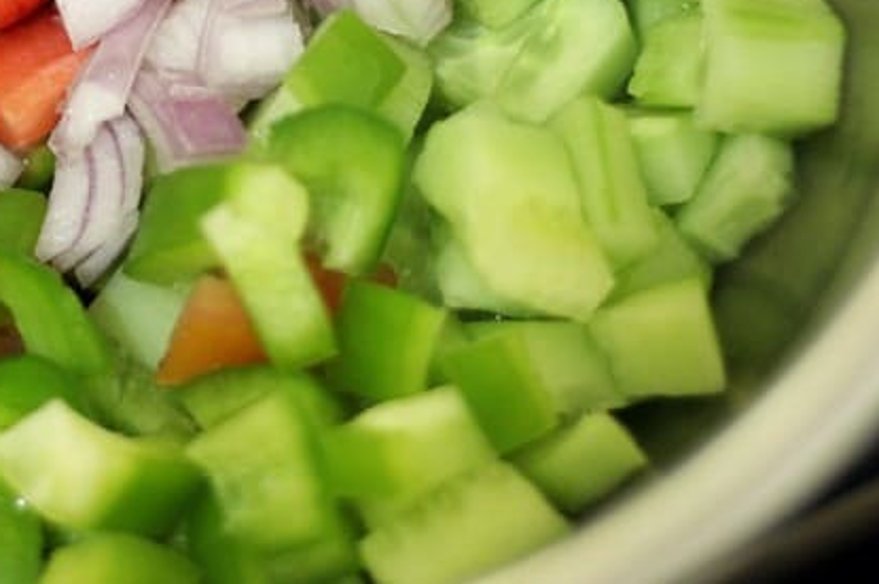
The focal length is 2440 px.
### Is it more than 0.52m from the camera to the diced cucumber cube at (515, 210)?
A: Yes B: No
B

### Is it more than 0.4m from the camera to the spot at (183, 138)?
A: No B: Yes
A

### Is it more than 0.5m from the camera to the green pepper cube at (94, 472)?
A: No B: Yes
A

